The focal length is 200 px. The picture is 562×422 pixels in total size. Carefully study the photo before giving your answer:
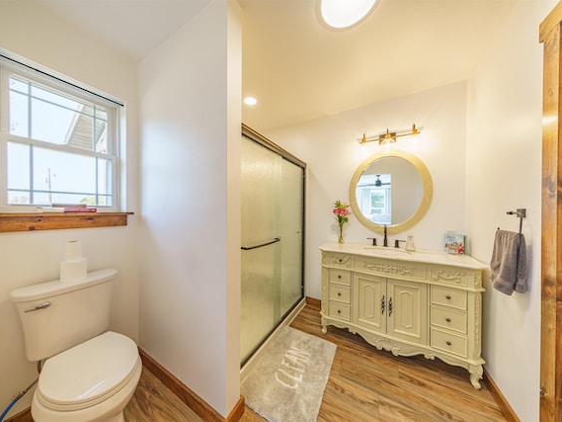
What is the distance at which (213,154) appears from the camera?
1.10 meters

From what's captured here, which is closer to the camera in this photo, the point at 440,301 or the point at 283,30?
the point at 283,30

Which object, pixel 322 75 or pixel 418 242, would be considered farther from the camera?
pixel 418 242

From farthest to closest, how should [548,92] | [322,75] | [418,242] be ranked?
[418,242] > [322,75] > [548,92]

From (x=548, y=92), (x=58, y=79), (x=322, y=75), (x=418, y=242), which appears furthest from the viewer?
(x=418, y=242)

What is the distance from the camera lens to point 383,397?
1339 millimetres

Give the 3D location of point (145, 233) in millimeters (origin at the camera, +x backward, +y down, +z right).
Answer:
(-1493, 177, -1071)

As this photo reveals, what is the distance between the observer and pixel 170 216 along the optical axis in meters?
1.32

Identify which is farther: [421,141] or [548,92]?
[421,141]

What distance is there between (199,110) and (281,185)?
106cm

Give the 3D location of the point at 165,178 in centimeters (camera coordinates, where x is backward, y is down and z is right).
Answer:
(-134, -23, -82)

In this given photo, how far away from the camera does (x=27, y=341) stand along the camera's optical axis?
968 mm

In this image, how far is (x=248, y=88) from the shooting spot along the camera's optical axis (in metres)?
1.88

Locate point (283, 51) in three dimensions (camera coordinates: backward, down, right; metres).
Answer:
(-1.47, -1.18, 0.01)

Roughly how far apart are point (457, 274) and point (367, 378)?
1002 mm

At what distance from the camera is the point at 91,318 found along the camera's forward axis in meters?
1.18

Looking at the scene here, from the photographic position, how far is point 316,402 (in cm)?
126

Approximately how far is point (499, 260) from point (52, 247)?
106 inches

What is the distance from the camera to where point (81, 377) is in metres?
0.88

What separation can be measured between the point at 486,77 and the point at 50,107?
3.07 m

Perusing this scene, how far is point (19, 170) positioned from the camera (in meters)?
1.09

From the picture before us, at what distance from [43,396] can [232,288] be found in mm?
865

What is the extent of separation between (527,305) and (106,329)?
8.19ft
